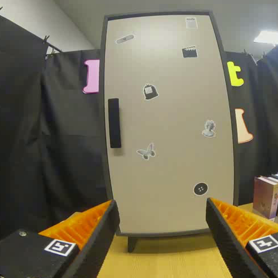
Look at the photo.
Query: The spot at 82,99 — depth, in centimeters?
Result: around 111.1 cm
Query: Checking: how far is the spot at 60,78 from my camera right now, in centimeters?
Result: around 112.5 cm
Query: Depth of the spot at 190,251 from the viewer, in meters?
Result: around 0.456 m
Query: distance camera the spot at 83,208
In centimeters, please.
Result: around 110.2 cm
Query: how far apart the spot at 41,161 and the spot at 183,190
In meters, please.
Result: around 1.021 m
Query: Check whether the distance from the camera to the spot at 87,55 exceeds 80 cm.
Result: yes
